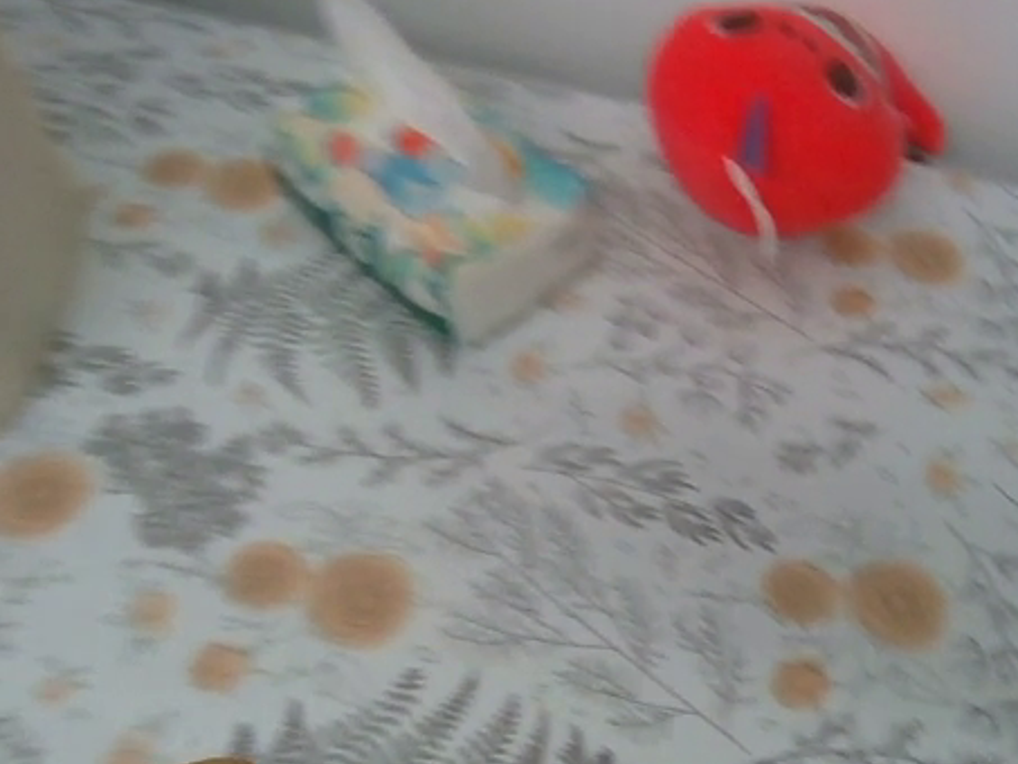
Is the breadth of the red round toy at pixel (785, 113) smaller than 0.3 meters?
Answer:
yes
what's the real distance the patterned packet at pixel (425, 180) to the red round toy at pixel (785, 113)
Use m.
Answer:
0.159
